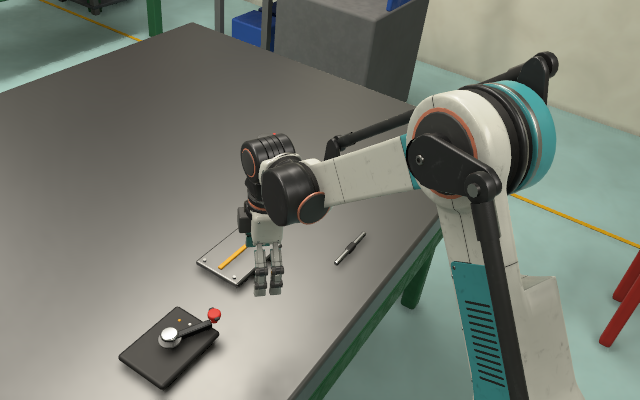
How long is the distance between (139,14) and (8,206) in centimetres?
368.3

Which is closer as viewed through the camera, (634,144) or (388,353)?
(388,353)

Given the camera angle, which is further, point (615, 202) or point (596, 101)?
point (596, 101)

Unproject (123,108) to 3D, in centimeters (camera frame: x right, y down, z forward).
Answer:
(-65.6, -30.5, 191.1)

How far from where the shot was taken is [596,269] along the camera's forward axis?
281.6 cm

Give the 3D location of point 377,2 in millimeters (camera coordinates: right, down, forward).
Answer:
(325, -1115, 3234)

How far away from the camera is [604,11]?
146.22 inches

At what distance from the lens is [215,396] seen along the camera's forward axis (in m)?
1.108

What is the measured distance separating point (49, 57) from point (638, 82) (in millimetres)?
4001

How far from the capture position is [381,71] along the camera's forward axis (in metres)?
3.371

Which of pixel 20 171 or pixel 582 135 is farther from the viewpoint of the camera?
pixel 582 135

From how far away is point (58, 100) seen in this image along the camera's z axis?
1.907 m

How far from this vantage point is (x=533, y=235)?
9.761 ft

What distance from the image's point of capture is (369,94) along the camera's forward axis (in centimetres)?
217.9

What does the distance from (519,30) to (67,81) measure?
3177 millimetres

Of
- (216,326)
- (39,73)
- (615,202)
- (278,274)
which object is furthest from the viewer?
(39,73)

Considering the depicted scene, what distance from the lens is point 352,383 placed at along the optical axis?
2156 mm

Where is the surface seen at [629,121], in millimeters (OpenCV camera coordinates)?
(2136, -542, 3952)

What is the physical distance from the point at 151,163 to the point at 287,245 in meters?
0.517

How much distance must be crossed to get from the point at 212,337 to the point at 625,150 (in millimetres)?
3489

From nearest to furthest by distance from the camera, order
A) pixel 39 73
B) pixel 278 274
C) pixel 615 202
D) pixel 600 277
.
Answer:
pixel 278 274 → pixel 600 277 → pixel 615 202 → pixel 39 73

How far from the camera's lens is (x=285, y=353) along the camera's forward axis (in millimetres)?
1204

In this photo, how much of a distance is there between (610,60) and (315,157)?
293.4 cm
